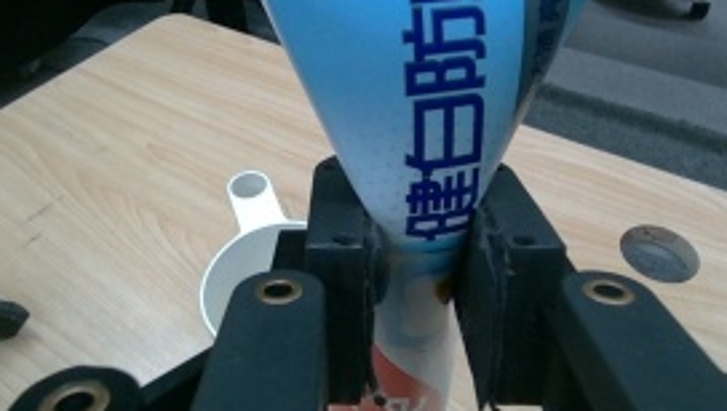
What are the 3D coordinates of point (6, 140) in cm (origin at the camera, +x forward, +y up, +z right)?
(49.4, 5.7, -30.9)

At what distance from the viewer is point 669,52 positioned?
1.586 metres

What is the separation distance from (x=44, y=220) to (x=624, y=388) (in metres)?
0.455

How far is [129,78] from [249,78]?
119 millimetres

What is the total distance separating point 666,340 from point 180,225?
0.394 meters

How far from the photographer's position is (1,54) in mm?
1382

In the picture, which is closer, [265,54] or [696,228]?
[696,228]

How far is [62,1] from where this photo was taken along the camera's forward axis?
4.618ft

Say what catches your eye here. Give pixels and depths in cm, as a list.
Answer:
- small round dark disc (658, 249): 39.8 cm
- toothpaste tube (434, 44): 6.6 cm

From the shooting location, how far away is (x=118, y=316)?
37.1 cm

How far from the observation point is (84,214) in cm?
43.1

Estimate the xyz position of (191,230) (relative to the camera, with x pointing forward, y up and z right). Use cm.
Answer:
(41.9, -1.8, -12.4)

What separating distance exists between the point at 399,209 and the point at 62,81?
0.573 m

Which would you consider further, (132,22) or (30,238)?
(132,22)

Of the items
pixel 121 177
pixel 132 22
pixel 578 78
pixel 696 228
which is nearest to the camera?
pixel 696 228

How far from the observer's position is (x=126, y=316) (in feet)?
1.218

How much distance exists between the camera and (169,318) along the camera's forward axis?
369 mm

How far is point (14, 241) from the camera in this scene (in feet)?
1.362
